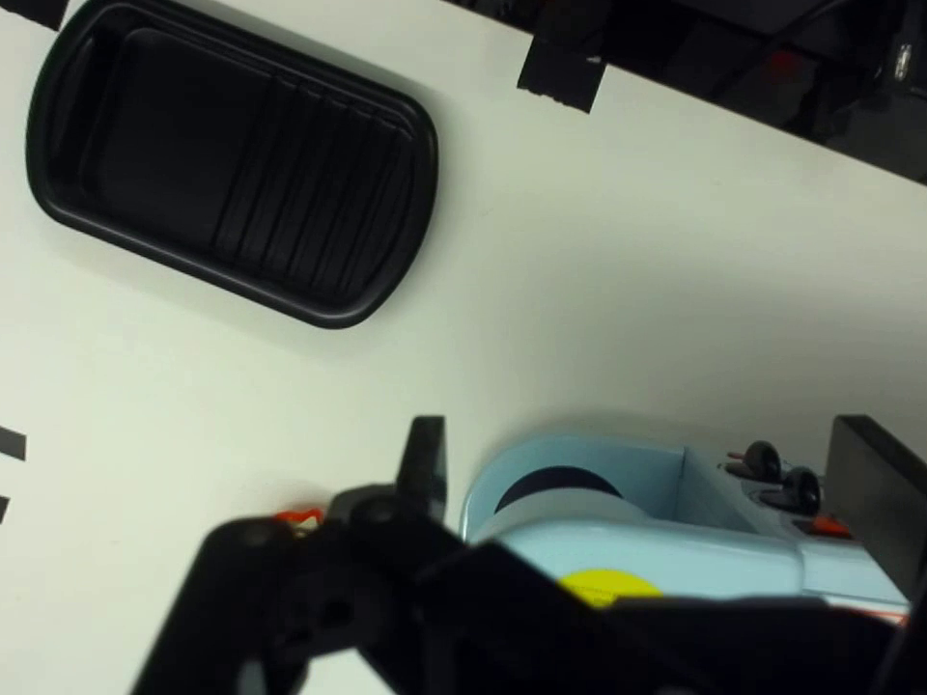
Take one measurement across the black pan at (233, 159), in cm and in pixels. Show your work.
Physical size: about 26.2 cm
Edges: (37, 80), (424, 235)
Size in pixels = sqrt((424 - 37)^2 + (235 - 80)^2) = 417 px
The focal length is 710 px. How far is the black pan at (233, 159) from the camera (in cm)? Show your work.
Distance = focal length * physical size / size in pixels = 710 * 26.2 / 417 = 44.6 cm
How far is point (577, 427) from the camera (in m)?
0.474
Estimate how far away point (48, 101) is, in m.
0.446
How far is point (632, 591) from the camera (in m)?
0.265
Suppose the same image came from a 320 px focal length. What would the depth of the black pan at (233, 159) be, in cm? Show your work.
Distance = focal length * physical size / size in pixels = 320 * 26.2 / 417 = 20.1 cm
